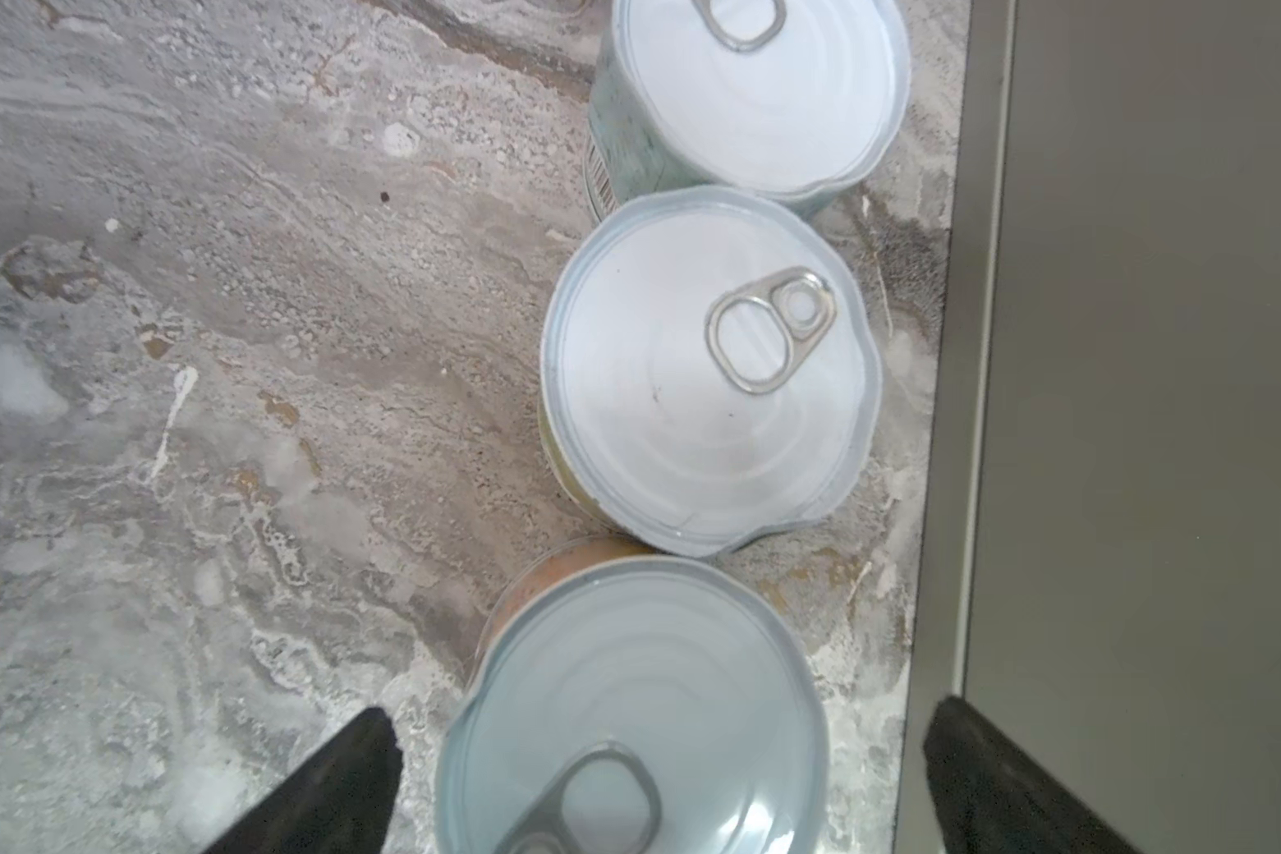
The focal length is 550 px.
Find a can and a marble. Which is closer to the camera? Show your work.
Can: pixel (711, 371), depth: about 11.8 cm
Marble: pixel (235, 135), depth: about 15.7 cm
Compare the depths: 11.8 < 15.7
Closer to the camera: can
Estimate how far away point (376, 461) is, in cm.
15.6
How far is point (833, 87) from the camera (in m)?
0.13
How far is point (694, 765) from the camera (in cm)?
10.7
